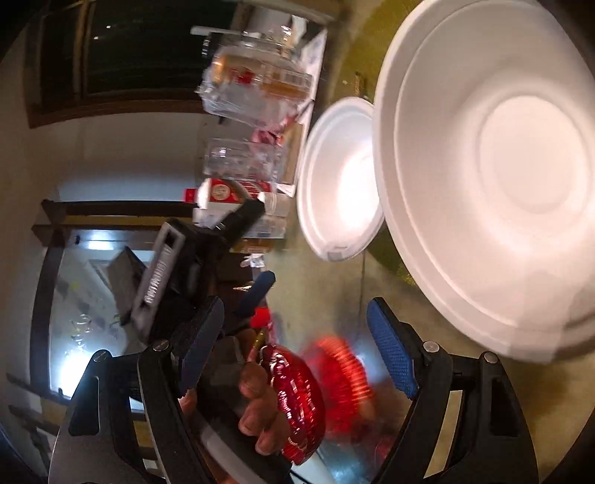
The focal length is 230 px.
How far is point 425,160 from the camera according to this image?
10.2 cm

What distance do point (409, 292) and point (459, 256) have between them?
98mm

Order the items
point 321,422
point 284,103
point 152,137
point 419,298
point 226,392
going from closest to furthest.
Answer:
point 226,392 < point 419,298 < point 321,422 < point 284,103 < point 152,137

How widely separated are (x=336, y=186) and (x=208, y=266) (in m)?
0.143

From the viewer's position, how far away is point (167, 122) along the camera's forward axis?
122.5 cm

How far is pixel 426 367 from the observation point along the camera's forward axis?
0.063 metres

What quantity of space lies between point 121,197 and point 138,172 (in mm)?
310

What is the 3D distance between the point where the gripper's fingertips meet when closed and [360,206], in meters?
0.112

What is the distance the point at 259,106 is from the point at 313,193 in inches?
9.32

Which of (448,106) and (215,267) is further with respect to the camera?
(215,267)

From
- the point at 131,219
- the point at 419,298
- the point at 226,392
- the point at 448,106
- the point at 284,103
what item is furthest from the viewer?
the point at 131,219

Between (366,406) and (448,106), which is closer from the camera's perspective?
(448,106)

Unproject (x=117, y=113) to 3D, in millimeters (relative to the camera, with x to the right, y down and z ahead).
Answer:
(-1184, -872, 1003)

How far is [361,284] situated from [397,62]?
0.219 metres

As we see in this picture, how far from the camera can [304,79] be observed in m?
0.301

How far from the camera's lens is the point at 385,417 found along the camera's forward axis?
7.30 inches

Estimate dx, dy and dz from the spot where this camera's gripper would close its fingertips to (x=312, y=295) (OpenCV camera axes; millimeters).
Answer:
(27, 44, 227)

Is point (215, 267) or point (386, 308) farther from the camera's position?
point (215, 267)

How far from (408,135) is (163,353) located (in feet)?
0.481

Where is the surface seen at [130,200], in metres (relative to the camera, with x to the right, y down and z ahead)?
(-1.417, -0.377, 1.591)

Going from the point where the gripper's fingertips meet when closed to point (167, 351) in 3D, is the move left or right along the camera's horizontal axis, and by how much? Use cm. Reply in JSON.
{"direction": "left", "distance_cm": 4.7}

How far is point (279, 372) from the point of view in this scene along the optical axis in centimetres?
26.6

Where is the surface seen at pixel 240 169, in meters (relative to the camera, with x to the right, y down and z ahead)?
(-0.099, -0.137, 0.400)

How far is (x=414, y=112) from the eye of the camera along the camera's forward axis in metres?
0.092

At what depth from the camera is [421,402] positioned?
4.8 cm

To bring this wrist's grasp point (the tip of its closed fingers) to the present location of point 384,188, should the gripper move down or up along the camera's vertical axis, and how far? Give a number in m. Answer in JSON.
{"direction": "up", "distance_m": 0.065}

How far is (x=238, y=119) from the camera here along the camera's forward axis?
1.231 ft
